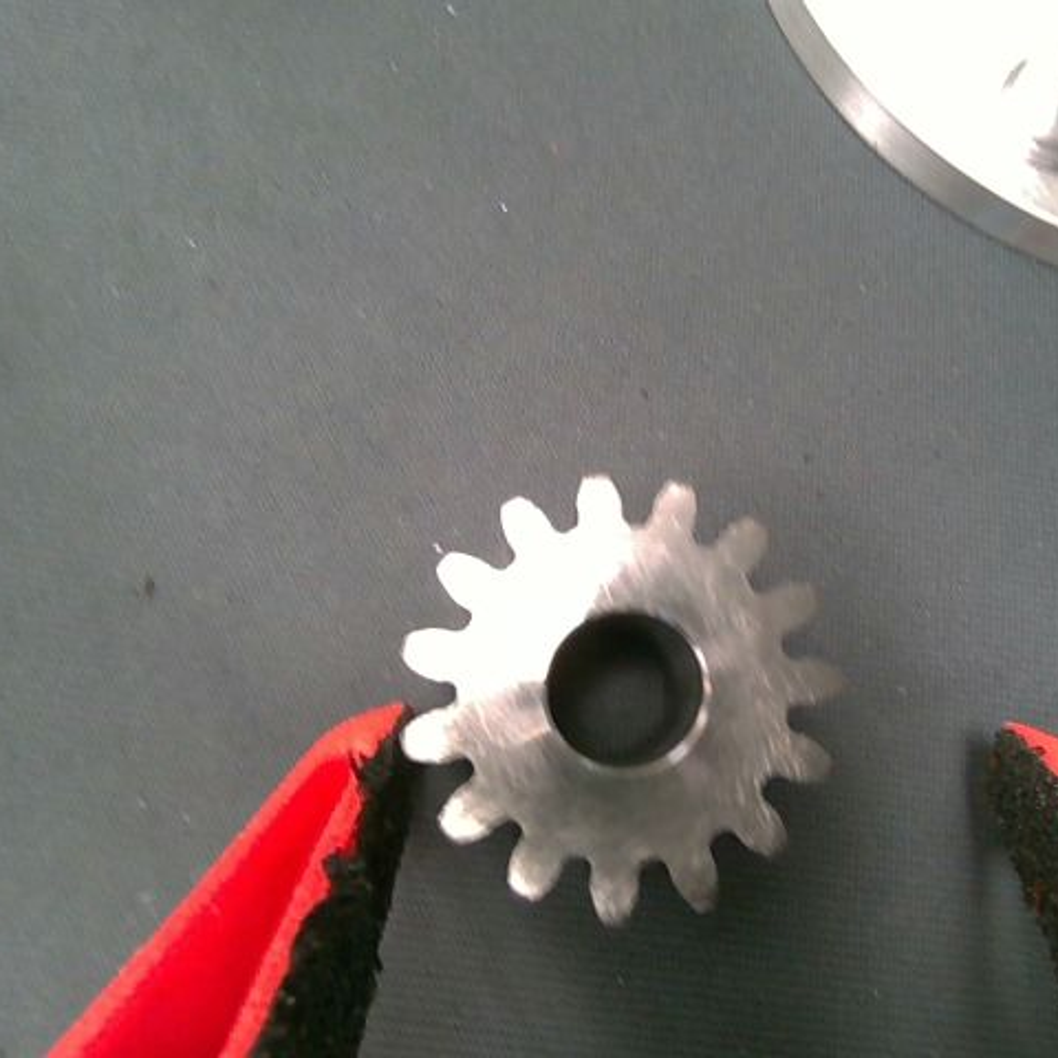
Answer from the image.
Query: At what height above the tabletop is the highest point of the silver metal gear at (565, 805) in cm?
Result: 2.5 cm
